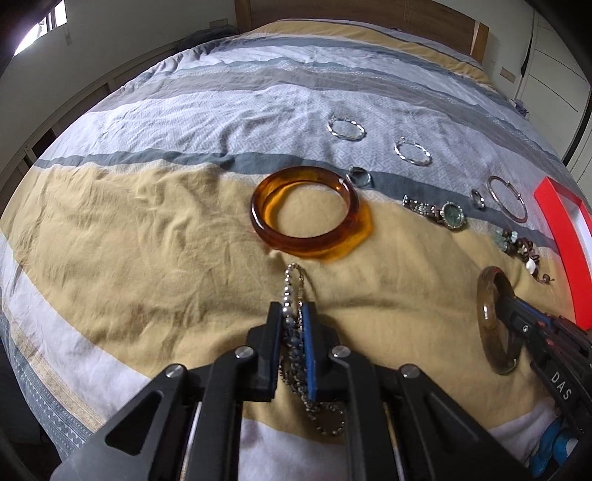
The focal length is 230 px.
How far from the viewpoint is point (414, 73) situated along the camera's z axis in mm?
442

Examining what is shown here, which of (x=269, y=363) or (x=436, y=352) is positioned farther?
(x=436, y=352)

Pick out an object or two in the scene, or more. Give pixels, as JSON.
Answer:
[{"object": "amber bangle", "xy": [306, 212]}, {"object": "silver bead chain", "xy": [292, 281]}, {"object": "wooden headboard", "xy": [355, 11]}]

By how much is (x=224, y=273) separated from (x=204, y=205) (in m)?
0.060

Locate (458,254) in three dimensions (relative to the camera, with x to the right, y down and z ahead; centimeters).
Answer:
(11.6, 0.4, 12.8)

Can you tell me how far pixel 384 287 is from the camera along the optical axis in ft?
0.396

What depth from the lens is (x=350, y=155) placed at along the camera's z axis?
18.6 centimetres

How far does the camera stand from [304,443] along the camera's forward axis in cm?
8.0

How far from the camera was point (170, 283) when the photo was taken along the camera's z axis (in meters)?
0.126

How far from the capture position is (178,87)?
1.124 feet

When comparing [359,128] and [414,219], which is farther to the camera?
[359,128]

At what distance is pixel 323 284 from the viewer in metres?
0.124

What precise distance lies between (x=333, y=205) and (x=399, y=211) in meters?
0.049

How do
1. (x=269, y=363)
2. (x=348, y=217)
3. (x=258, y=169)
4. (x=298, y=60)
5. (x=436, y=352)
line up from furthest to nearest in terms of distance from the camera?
1. (x=298, y=60)
2. (x=258, y=169)
3. (x=348, y=217)
4. (x=436, y=352)
5. (x=269, y=363)

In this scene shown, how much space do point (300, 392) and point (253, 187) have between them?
0.143 metres

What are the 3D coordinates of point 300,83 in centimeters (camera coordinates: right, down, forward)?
(1.3, -26.9, 29.7)

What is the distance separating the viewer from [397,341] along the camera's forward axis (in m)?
0.105

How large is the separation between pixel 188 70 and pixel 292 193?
610 millimetres
